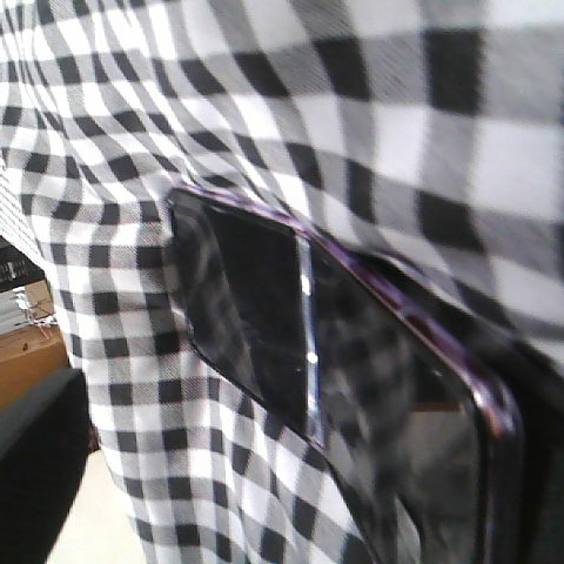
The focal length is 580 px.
The end effector points straight at the phone at pixel (413, 425) after shifting 2.9 cm right and 0.5 cm down.
